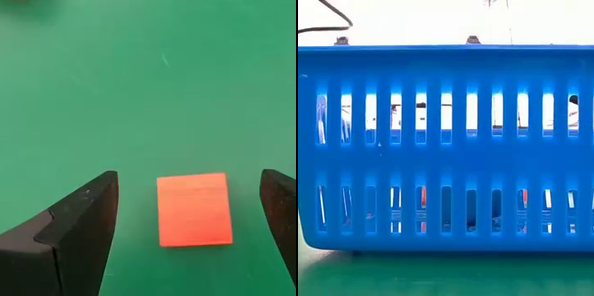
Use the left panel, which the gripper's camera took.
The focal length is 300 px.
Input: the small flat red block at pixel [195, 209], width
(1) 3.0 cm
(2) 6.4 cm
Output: (1)
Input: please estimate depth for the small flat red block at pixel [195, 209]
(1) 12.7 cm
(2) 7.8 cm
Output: (1)
